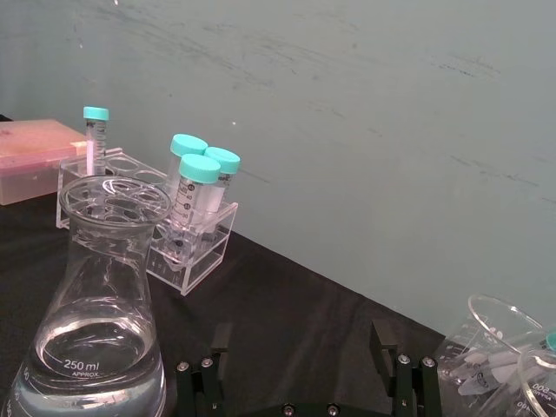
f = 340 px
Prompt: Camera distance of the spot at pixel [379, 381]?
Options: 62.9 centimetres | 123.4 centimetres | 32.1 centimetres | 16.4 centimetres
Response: 32.1 centimetres

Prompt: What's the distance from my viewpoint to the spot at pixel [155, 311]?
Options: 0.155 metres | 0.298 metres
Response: 0.298 metres

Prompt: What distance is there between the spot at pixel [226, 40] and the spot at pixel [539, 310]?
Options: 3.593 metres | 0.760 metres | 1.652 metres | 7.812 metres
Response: 0.760 metres

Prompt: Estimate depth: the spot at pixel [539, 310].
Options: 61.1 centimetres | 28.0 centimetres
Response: 61.1 centimetres

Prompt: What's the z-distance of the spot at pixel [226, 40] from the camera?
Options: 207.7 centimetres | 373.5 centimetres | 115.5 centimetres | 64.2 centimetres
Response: 64.2 centimetres

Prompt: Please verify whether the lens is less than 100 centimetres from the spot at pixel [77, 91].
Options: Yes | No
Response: Yes

